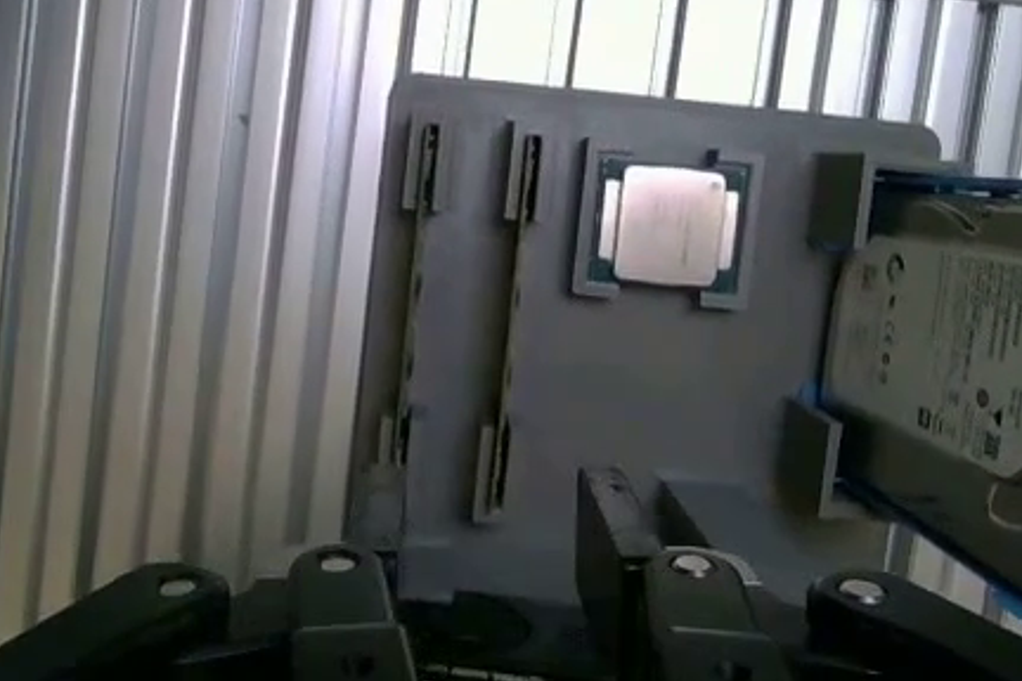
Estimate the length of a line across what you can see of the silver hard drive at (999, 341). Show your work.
Actual size: about 10.0 cm
Edges: (994, 577), (1002, 204)
Apparent size = sqrt((1002 - 994)^2 + (577 - 204)^2) = 373 px
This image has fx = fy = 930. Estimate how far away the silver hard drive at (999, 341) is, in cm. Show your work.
Distance = focal length * actual size / apparent size = 930 * 10.0 / 373 = 24.9 cm
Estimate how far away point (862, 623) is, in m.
0.097
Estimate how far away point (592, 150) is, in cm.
33.7
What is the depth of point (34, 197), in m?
0.357
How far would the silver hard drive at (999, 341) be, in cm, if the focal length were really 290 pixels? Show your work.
Distance = focal length * actual size / apparent size = 290 * 10.0 / 373 = 7.8 cm
